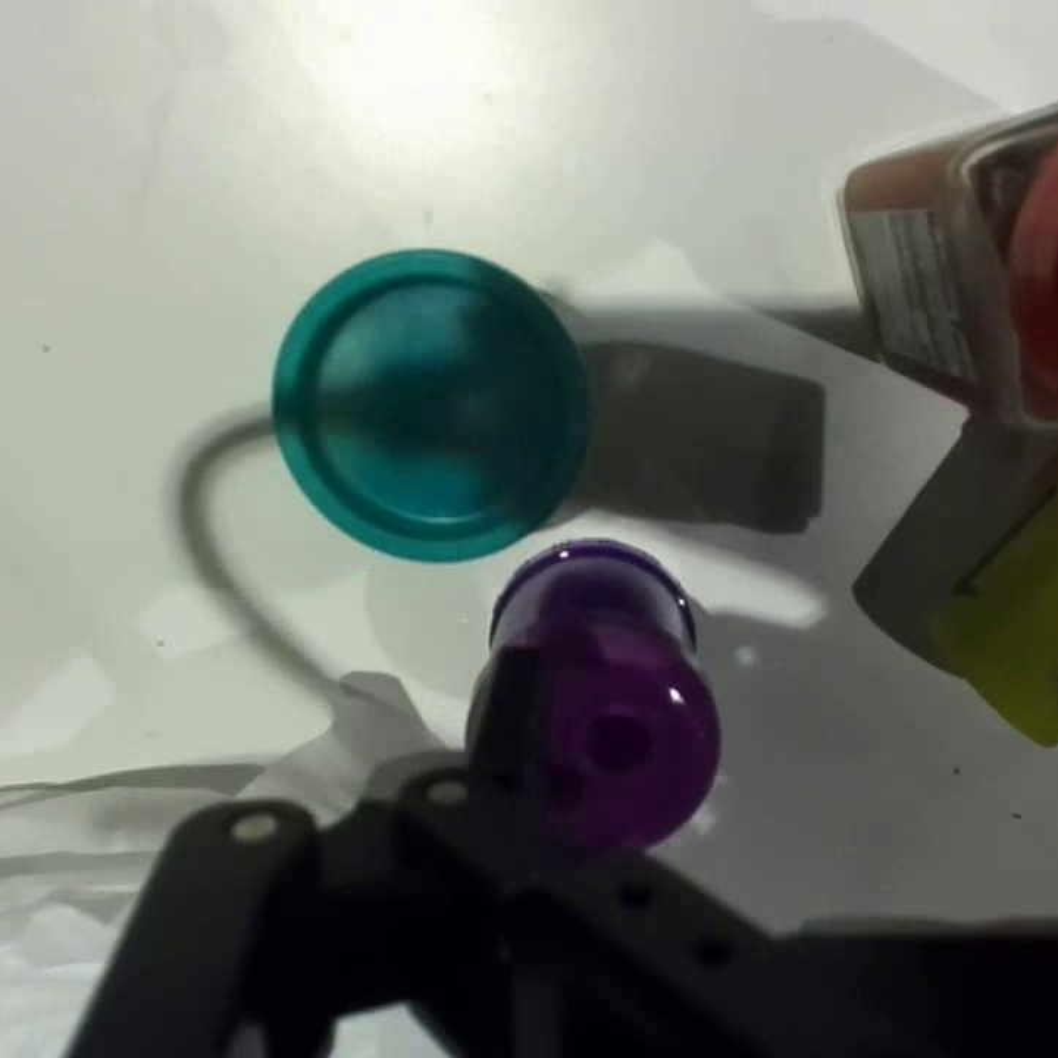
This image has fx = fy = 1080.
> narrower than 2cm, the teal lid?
No
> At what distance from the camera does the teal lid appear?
About 17.4cm.
